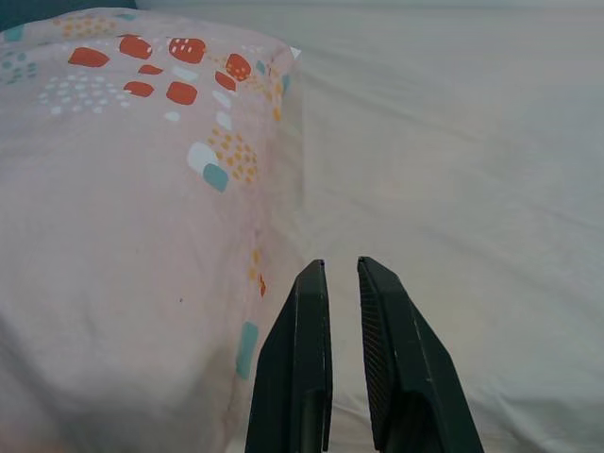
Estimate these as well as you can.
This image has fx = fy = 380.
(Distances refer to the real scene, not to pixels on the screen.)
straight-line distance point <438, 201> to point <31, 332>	14 in
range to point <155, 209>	9 in
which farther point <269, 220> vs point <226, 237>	point <269, 220>
